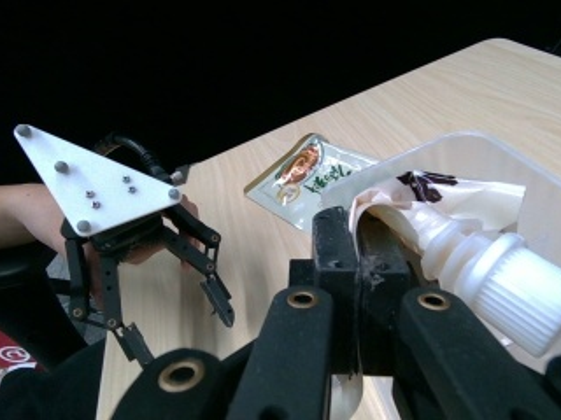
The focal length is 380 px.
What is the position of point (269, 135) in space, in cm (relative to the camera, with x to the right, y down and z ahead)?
(-1.5, -10.8, 55.5)

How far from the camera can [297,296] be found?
7.2 centimetres

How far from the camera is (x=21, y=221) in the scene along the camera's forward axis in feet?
1.112

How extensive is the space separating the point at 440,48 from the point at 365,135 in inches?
27.57

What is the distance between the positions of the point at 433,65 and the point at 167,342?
1.677 ft

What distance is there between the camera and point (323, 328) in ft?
0.206

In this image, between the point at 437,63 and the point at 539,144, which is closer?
the point at 539,144

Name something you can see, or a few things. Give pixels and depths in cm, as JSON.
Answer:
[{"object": "spouted pouch", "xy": [454, 237], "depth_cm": 8.8}]

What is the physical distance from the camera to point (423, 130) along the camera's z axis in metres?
0.443

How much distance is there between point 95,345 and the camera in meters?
0.410

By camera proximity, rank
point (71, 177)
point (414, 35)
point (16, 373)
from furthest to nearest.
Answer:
point (414, 35) > point (16, 373) > point (71, 177)

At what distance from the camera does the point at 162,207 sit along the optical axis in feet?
0.775

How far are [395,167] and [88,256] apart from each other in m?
0.230

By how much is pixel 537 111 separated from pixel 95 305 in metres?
0.469

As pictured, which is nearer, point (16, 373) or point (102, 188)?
point (102, 188)

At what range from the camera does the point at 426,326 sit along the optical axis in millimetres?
61

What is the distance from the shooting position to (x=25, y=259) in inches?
15.86

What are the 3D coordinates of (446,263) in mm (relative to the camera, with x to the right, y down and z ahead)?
(40, 13, 88)
